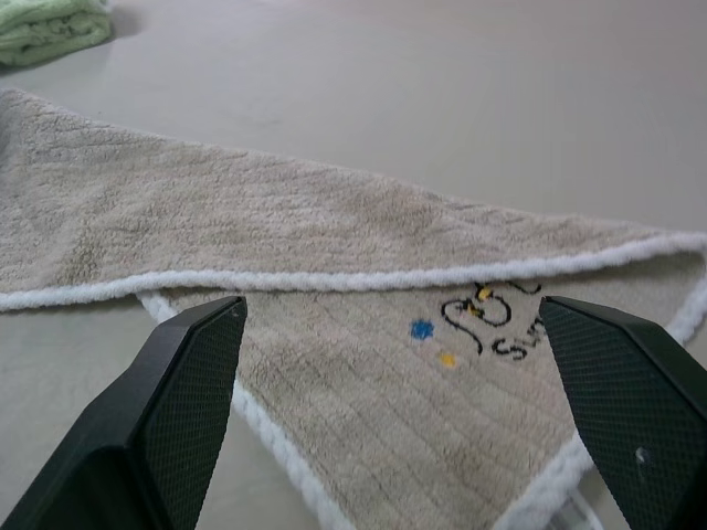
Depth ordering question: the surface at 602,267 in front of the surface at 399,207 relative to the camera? Yep
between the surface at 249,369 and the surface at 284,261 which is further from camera surface at 284,261
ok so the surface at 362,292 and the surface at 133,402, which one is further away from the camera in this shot surface at 362,292
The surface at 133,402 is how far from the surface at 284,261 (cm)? 15.7
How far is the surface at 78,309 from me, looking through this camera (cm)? 22.0
